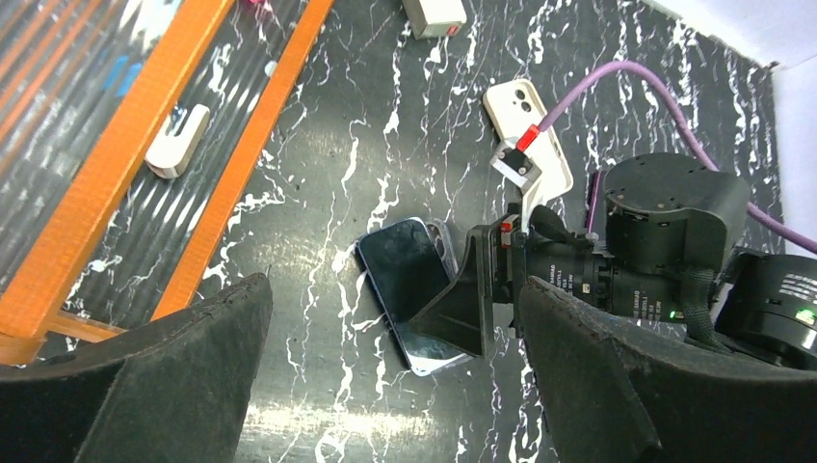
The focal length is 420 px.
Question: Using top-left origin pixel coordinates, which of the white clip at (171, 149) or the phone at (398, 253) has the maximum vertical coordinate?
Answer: The phone

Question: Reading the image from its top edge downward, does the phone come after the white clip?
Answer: Yes

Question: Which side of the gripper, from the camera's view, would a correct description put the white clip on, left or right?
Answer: Left

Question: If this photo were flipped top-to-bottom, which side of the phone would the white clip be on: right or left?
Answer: Left

